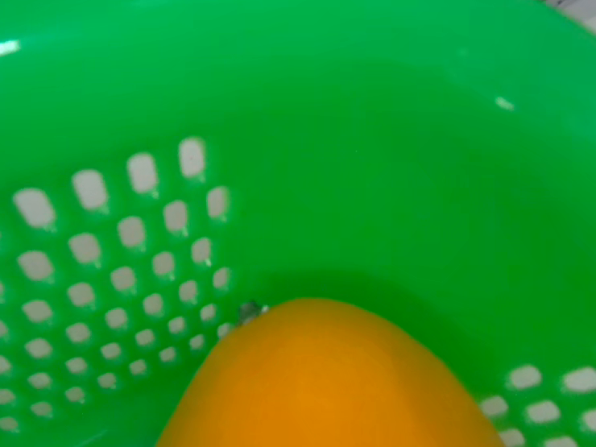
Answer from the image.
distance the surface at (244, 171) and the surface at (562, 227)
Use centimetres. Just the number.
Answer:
5.0
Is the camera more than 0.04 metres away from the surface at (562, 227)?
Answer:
Yes
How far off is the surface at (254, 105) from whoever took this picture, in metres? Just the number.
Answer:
0.084
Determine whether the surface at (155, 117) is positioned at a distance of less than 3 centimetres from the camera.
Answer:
No
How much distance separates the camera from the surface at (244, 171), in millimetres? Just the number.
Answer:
92
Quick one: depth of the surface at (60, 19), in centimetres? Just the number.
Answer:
7.2
